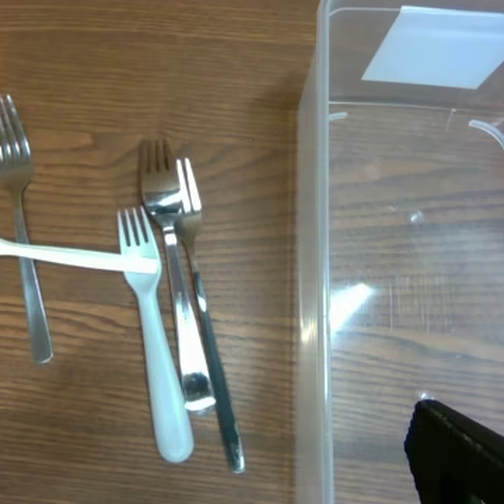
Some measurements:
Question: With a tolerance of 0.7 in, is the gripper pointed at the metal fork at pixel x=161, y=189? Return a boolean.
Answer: False

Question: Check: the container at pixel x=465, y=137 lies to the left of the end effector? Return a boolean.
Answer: False

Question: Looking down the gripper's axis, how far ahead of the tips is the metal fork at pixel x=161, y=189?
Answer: Approx. 22.6 cm.

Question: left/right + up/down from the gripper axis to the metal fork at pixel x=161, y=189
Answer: It's 1.8 cm left and 2.5 cm down.

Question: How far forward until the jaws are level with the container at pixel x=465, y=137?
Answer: Roughly 26.2 cm ahead of the tips.

